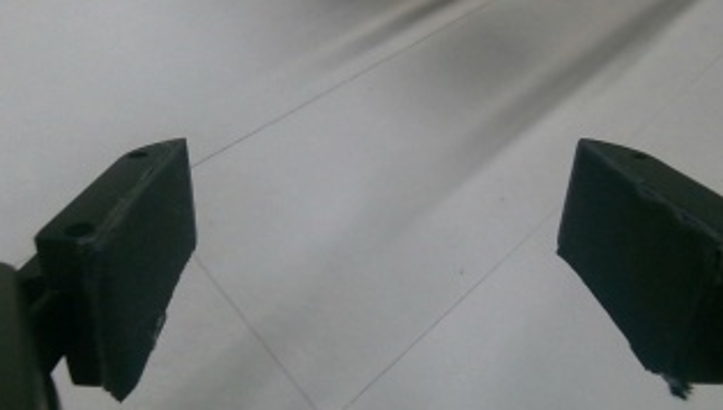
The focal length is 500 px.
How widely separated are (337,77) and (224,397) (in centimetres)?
12.6

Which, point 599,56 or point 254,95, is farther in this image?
point 599,56

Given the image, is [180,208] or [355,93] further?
[355,93]

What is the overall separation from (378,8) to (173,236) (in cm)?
16.8

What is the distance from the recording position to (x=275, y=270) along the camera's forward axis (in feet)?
0.506

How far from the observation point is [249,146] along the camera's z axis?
17.6 cm

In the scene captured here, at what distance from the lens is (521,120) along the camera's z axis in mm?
206

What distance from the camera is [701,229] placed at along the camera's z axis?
7.2cm

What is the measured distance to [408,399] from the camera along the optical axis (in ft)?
0.467

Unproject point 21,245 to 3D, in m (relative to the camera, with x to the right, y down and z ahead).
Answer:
(-0.101, 0.012, 0.143)

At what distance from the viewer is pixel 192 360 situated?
0.136 m

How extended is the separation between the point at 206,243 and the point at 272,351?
0.040 m

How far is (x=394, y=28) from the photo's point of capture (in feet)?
0.725

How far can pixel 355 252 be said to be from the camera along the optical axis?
6.41 inches

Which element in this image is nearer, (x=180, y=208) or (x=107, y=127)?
(x=180, y=208)

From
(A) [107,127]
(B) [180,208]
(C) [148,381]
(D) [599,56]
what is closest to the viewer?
(B) [180,208]

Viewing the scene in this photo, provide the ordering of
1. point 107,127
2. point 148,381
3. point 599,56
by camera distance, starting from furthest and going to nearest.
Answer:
point 599,56 → point 107,127 → point 148,381

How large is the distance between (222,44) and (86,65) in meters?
0.051

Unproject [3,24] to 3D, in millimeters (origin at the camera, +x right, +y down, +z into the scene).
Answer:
(-136, -69, 184)

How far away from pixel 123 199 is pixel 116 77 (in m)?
0.125

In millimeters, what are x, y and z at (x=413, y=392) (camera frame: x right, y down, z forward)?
(15, 54, 144)

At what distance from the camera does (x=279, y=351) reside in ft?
0.466

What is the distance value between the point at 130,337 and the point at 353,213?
0.101 m
